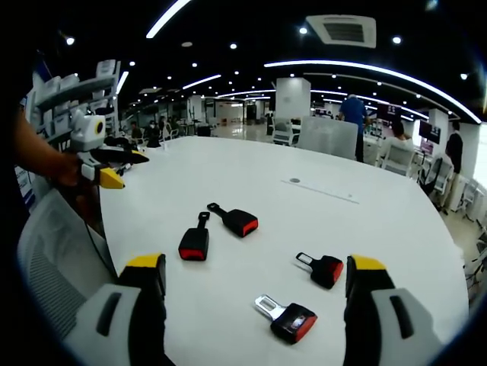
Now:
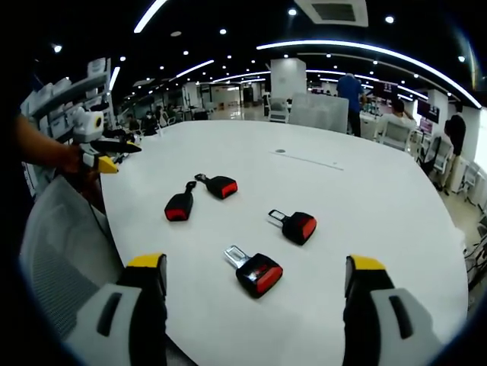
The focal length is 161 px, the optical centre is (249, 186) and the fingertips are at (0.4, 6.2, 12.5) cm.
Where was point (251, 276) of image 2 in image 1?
[289, 327]
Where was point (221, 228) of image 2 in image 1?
[246, 272]
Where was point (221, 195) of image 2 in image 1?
[240, 233]
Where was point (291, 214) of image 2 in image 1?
[319, 258]
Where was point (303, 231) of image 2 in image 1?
[334, 276]
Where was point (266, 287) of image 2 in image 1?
[302, 335]
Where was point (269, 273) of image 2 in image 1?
[307, 323]
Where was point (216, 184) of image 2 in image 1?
[235, 221]
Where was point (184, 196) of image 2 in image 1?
[199, 232]
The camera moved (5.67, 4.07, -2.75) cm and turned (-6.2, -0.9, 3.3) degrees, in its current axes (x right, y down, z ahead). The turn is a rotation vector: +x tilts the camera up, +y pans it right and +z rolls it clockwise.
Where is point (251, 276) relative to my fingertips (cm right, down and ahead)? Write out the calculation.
In image 1: (289, 327)
Lens distortion: too large to triangulate
Depth ≈ 17.4 cm
Right of the camera ≈ 0.2 cm
Down from the camera ≈ 11.0 cm
Offset = (right, down, depth) − fingertips = (0.2, 11.0, 17.4) − (0.4, 6.2, 12.5) = (-0.2, 4.8, 4.9) cm
Would the fingertips close on that exact spot? no
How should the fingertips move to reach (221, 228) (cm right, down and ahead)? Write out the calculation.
In image 1: (246, 272)
Lens distortion: small
Corrected for the turn = (246, 272) rotated by (6.2, 0.9, -3.3) degrees = (253, 251)
Shift in x = 253 − 221 = 32 px
Pixels from centre = 253 − 249 = 4 px
Depth = (focal length × move right − pixels from centre × move ahead) / shift = (161 × 5.67 − 4 × (-2.75)) / 32 = (912.87 − (-11)) / 32 = 923.87 / 32 = 28.9 cm
Right of the camera ≈ -5.2 cm
Down from the camera ≈ 7.9 cm
Offset = (right, down, depth) − fingertips = (-5.2, 7.9, 28.9) − (0.4, 6.2, 12.5) = (-5.6, 1.7, 16.4) cm
Would the fingertips close on that exact spot? no
